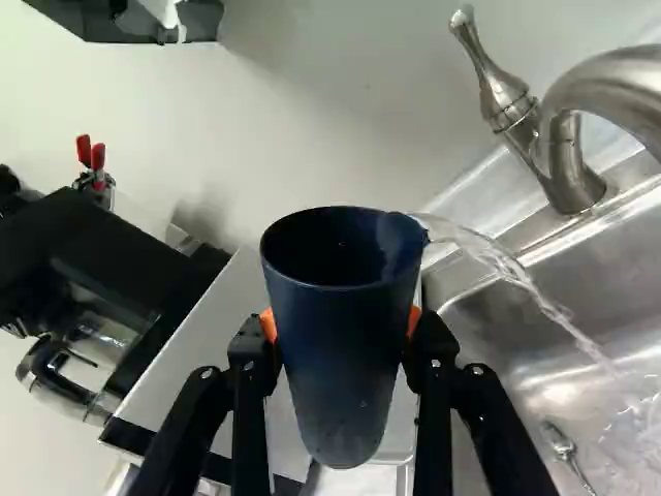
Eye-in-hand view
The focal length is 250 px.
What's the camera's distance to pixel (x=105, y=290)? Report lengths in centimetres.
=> It's 38.7 centimetres away.
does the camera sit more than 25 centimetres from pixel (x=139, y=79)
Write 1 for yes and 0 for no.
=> 1
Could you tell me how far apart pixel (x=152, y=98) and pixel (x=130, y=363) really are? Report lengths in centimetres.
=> Approximately 45.6 centimetres.
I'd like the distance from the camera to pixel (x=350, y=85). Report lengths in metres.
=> About 0.370 metres from the camera.
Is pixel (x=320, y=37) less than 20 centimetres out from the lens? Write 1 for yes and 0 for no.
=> 0
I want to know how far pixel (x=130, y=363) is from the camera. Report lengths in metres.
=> 0.361 metres.
